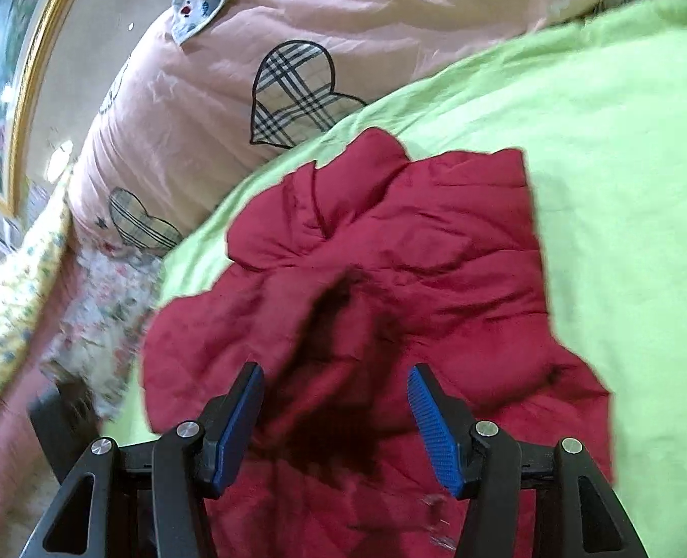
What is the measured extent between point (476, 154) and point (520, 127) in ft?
0.227

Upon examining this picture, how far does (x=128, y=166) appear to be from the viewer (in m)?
0.462

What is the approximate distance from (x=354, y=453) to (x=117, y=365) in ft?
2.169

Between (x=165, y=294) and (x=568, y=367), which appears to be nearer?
(x=568, y=367)

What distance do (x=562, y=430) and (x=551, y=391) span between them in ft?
0.082

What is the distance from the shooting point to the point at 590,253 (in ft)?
0.554

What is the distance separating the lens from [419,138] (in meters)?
0.340

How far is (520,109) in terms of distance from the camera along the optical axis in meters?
0.258

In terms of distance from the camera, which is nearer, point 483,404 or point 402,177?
point 483,404

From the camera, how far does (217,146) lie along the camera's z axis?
17.43 inches

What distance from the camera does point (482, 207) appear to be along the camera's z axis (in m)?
0.181

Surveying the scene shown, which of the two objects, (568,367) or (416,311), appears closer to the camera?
(568,367)

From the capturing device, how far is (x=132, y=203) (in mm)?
536

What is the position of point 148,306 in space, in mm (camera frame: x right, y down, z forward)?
(-458, 62, 632)

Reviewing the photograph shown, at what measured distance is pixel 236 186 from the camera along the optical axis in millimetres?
511

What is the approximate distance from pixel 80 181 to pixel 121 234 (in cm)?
17.8

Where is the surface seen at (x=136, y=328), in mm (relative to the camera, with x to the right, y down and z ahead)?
(-492, 116, 622)

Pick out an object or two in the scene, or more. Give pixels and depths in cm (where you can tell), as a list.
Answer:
- green sheet (630, 168)
- jacket (427, 270): 19.8 cm
